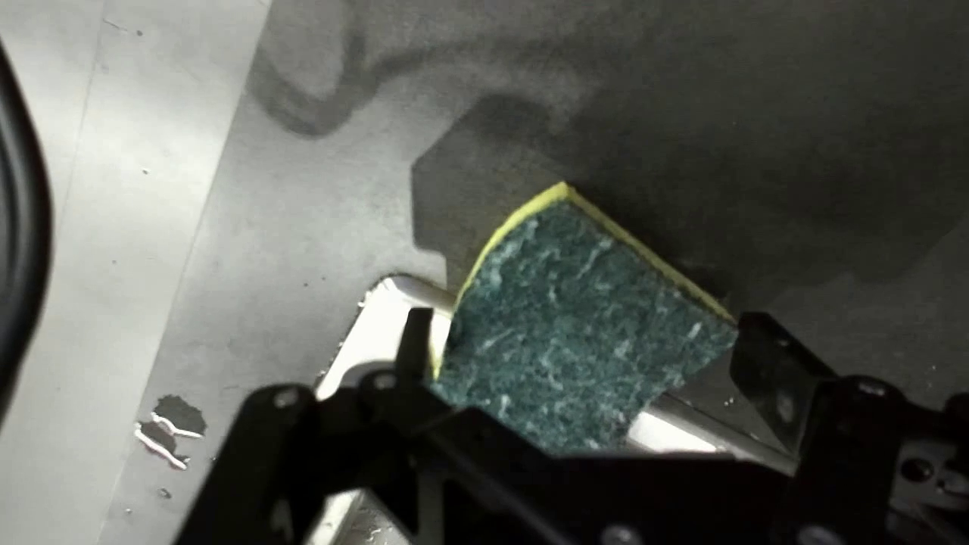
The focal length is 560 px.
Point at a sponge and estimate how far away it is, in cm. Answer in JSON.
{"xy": [587, 328], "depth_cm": 15.5}
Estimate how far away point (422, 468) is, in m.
0.096
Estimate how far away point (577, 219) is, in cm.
14.6
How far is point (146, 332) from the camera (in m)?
1.265
